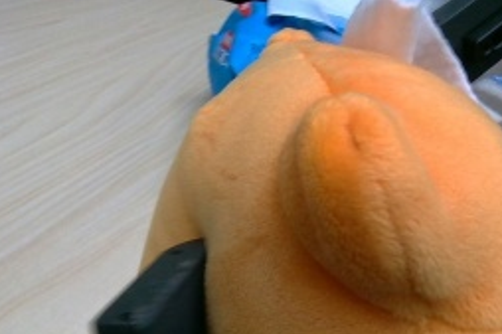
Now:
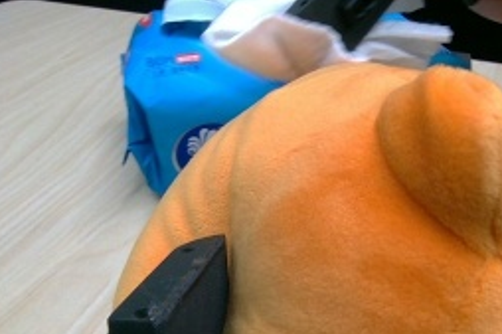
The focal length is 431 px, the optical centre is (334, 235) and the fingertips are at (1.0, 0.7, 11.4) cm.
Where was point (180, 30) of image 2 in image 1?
[281, 23]
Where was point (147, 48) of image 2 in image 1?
[251, 35]
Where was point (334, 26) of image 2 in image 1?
[459, 49]
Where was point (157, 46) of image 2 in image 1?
[260, 34]
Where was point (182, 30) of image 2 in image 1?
[283, 23]
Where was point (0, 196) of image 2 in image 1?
[84, 147]
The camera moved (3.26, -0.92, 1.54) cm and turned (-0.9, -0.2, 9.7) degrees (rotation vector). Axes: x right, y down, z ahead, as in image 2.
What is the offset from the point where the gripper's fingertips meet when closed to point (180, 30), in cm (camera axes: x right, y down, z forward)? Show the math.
In image 1: (281, 23)
Lens distortion: small
Corrected for the turn = (281, 23) rotated by (0.9, 0.2, -9.7) degrees = (246, 27)
Disparity in x = 246 − 180 = 66 px
Pixels from centre = 246 − 334 = -88 px
Depth = (focal length × move right − pixels from centre × move ahead) ÷ disparity = (431 × 3.26 − (-88) × 1.54) ÷ 66 = (1405.06 − (-135.52)) ÷ 66 = 1540.58 ÷ 66 = 23.3 cm
Right of the camera = (x − centre x) × depth ÷ focal length = (180 − 334) × 23.3 ÷ 431 = -8.3 cm
Down from the camera = (y − centre y) × depth ÷ focal length = (30 − 235) × 23.3 ÷ 431 = -11.1 cm
Offset = (right, down, depth) − fingertips = (-8.3, -11.1, 23.3) − (1.0, 0.7, 11.4) = (-9.3, -11.8, 11.9) cm
Between the fingers? no
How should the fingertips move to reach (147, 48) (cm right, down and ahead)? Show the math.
In image 1: (251, 35)
Lens distortion: small
Corrected for the turn = (251, 35) rotated by (0.9, 0.2, -9.7) degrees = (219, 44)
Disparity in x = 219 − 147 = 72 px
Pixels from centre = 219 − 334 = -115 px
Depth = (focal length × move right − pixels from centre × move ahead) ÷ disparity = (431 × 3.26 − (-115) × 1.54) ÷ 72 = (1405.06 − (-177.1)) ÷ 72 = 1582.16 ÷ 72 = 22.0 cm
Right of the camera ≈ -9.7 cm
Down from the camera ≈ -9.7 cm
Offset = (right, down, depth) − fingertips = (-9.7, -9.7, 22.0) − (1.0, 0.7, 11.4) = (-10.7, -10.4, 10.6) cm
Between the fingers? no
